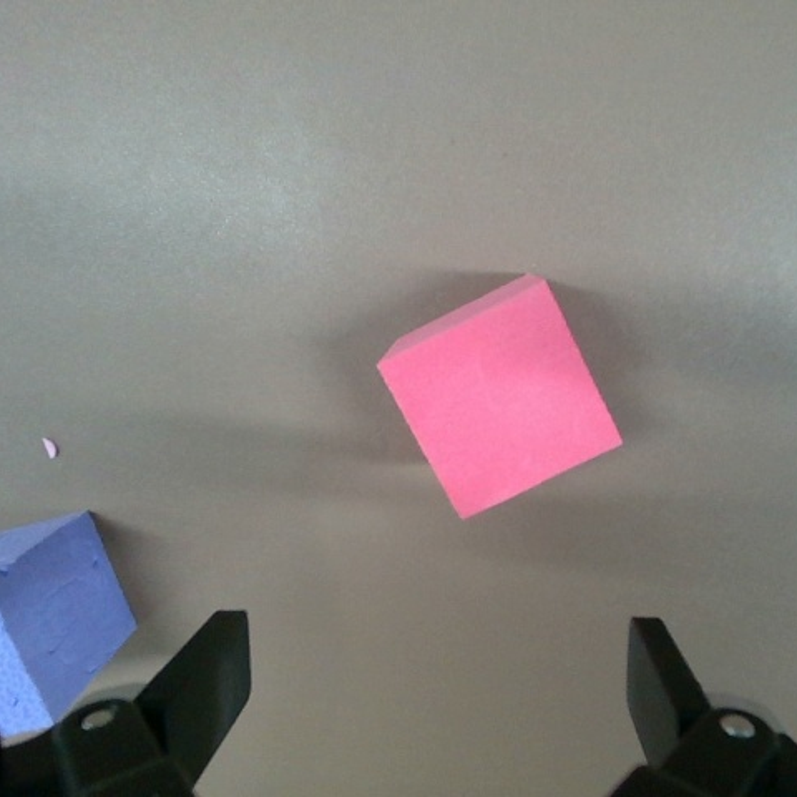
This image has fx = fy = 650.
If the red block at x=495, y=391 is handed over to where the purple block at x=37, y=613 sits, which way does it travel in the image, left or right?
left
Relative to the purple block at x=37, y=613, which way, left or right in the camera view, is the gripper's sideways misalignment?
right
If this picture were rotated 90 degrees counterclockwise, which of the purple block at x=37, y=613 or the red block at x=495, y=391 would be further left?
the red block
